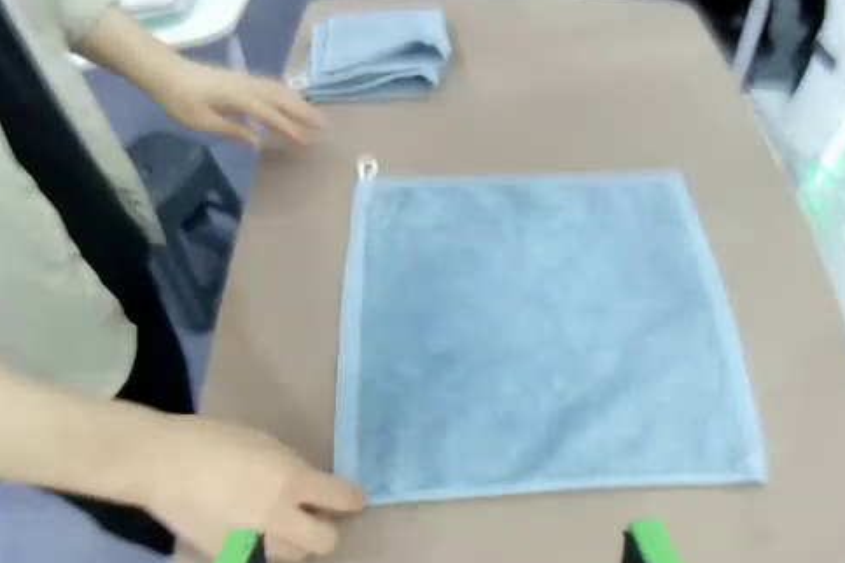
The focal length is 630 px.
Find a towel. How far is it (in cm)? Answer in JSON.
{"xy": [541, 336], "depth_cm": 52.9}
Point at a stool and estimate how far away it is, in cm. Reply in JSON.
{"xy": [188, 184], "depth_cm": 131.1}
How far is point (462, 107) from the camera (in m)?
0.689
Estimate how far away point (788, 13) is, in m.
2.277
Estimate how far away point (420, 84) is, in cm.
70.5
